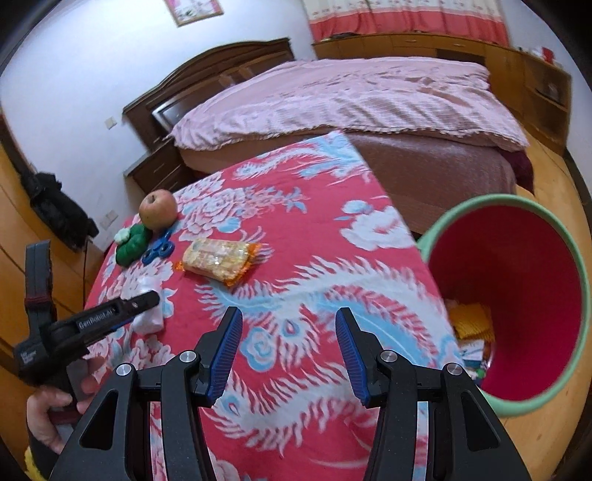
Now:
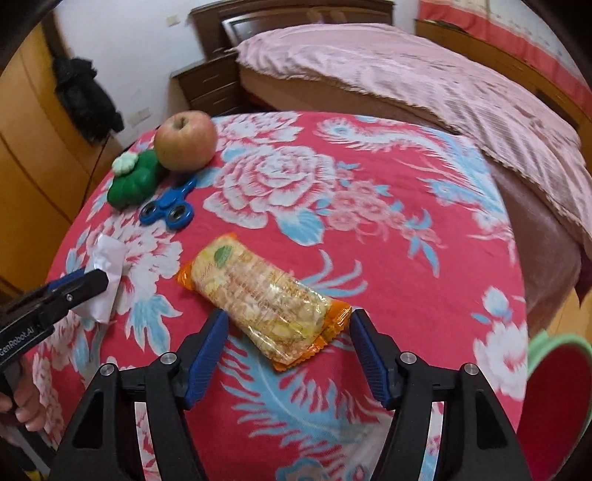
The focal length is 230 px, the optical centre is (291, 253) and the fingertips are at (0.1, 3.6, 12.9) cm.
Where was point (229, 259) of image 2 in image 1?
[200, 245]
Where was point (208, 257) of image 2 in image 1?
[189, 249]
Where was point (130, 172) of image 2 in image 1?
[128, 240]
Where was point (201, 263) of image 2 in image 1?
[186, 254]
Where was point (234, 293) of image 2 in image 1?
[203, 257]
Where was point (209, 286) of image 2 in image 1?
[192, 260]
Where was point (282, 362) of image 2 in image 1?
[230, 278]
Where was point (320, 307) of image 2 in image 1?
[244, 248]
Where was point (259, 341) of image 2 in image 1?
[217, 274]
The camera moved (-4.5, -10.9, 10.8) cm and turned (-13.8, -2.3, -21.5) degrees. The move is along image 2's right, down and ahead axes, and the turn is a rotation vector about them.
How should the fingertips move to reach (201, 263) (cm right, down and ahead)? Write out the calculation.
Same point in image 1: (186, 254)
Lens distortion: too large to triangulate
Estimated depth: about 13.5 cm
Right of the camera: about -5.6 cm
Down from the camera: about 0.6 cm
From the fingertips = (right, down, depth) - fingertips = (-5.6, 0.6, 13.5) - (0.1, 3.6, 12.9) = (-5.7, -3.0, 0.6) cm
Between the fingers? no
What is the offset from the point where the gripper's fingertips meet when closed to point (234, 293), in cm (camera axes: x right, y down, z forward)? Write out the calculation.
Same point in image 1: (203, 257)
Lens distortion: small
Corrected for the turn = (203, 257) rotated by (13.8, 2.3, 21.5) degrees = (225, 170)
Parallax in y = 170 - 293 = -123 px
Pixels from centre = 170 - 253 = -83 px
Depth = (focal length * move down - pixels from centre * move ahead) / parallax = (230 * (-10.9) - (-83) * 10.8) / (-123) = (-2507 - (-896.4)) / (-123) = -1610.6 / (-123) = 13.1 cm
Right of the camera: about -3.4 cm
Down from the camera: about 2.3 cm
From the fingertips = (right, down, depth) - fingertips = (-3.4, 2.3, 13.1) - (0.1, 3.6, 12.9) = (-3.5, -1.3, 0.2) cm
Between the fingers? maybe
